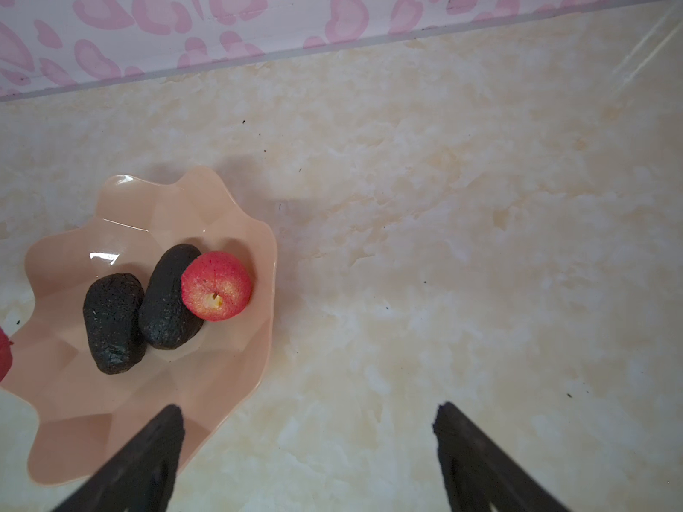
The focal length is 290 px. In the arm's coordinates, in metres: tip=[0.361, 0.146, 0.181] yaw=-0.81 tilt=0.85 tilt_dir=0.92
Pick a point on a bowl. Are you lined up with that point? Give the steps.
Bowl: pixel (93, 408)
Where the gripper would land, going straight down: (337, 390)
Error right in the image ≈ -0.211 m
Error up in the image ≈ -0.012 m
Image right, in the arm's axes = (cos(yaw), sin(yaw)) = (cos(-0.81), sin(-0.81)) = (0.689, -0.724)
Image up, in the arm's axes = (-sin(yaw), cos(yaw)) = (0.724, 0.689)
Move = error right × image right + error up × image up = -0.211 × (0.689, -0.724) + (-0.012) × (0.724, 0.689) = (-0.154, 0.144) m
Goal = tip + move = (0.361, 0.146) + (-0.154, 0.144) = (0.207, 0.290) m
Distance to move = √((-0.154)² + 0.144²) = 0.211 m
Lined up (within 0.02 m)? 0.211 ≥ 0.02, so no
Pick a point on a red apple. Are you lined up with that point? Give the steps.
Red apple: pixel (216, 283)
Where the gripper would land, going straight down: (337, 390)
Error right in the image ≈ -0.087 m
Error up in the image ≈ 0.076 m
Image right, in the arm's axes = (cos(yaw), sin(yaw)) = (cos(-0.81), sin(-0.81)) = (0.689, -0.724)
Image up, in the arm's axes = (-sin(yaw), cos(yaw)) = (0.724, 0.689)
Move = error right × image right + error up × image up = -0.087 × (0.689, -0.724) + 0.076 × (0.724, 0.689) = (-0.005, 0.115) m
Goal = tip + move = (0.361, 0.146) + (-0.005, 0.115) = (0.356, 0.261) m
Distance to move = √((-0.005)² + 0.115²) = 0.115 m
Lined up (within 0.02 m)? 0.115 ≥ 0.02, so no
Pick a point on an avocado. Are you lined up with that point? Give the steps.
Avocado: pixel (170, 324)
Where the gripper would land, going straight down: (337, 390)
Error right in the image ≈ -0.134 m
Error up in the image ≈ 0.050 m
Image right, in the arm's axes = (cos(yaw), sin(yaw)) = (cos(-0.81), sin(-0.81)) = (0.689, -0.724)
Image up, in the arm's axes = (-sin(yaw), cos(yaw)) = (0.724, 0.689)
Move = error right × image right + error up × image up = -0.134 × (0.689, -0.724) + 0.050 × (0.724, 0.689) = (-0.056, 0.131) m
Goal = tip + move = (0.361, 0.146) + (-0.056, 0.131) = (0.305, 0.277) m
Distance to move = √((-0.056)² + 0.131²) = 0.142 m
Lined up (within 0.02 m)? 0.142 ≥ 0.02, so no
